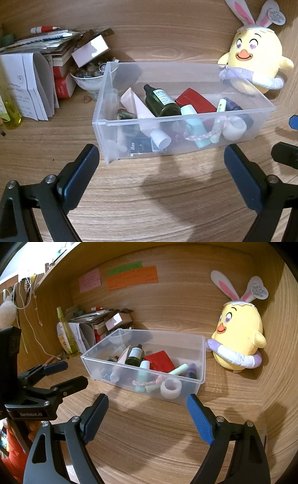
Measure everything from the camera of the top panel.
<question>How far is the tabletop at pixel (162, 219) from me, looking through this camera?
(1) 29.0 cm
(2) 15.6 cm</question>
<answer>2</answer>
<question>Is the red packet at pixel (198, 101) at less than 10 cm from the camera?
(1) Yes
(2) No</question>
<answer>2</answer>
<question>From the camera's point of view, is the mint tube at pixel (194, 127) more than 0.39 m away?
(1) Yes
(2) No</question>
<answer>2</answer>
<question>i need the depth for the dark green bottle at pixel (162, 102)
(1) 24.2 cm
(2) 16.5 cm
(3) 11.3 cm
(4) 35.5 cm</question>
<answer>1</answer>
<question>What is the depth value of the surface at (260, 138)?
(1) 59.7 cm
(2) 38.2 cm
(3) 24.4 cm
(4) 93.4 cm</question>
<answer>3</answer>
